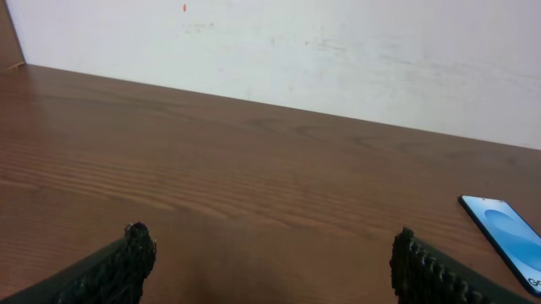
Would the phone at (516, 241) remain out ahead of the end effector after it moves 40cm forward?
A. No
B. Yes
A
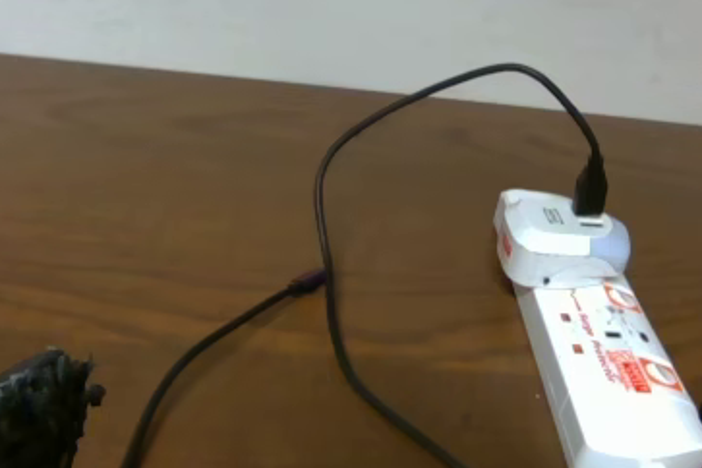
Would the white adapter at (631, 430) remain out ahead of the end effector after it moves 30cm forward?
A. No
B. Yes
A
